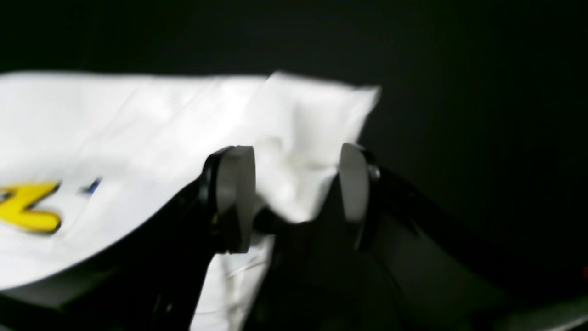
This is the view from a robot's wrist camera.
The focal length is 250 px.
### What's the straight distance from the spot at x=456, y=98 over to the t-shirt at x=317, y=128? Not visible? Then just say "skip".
154 millimeters

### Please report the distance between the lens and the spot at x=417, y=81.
257 millimeters

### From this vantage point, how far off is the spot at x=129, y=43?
213 millimeters

